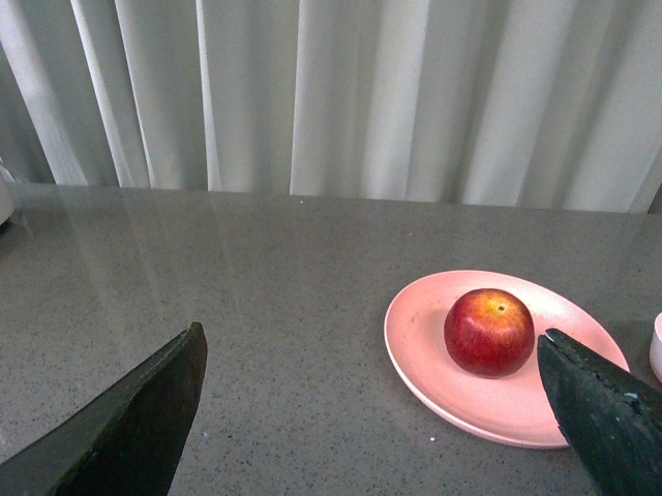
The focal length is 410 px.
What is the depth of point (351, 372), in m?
0.40
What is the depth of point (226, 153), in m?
0.71
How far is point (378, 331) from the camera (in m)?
0.44
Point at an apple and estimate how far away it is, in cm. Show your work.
Location: (488, 326)
Opposite edges: (444, 333), (534, 333)
Size in pixels = 534 − 444 = 90 px
Physical size ≈ 7.7 cm
Depth = focal length × physical size / size in pixels = 410 × 7.7 / 90 = 35.1 cm
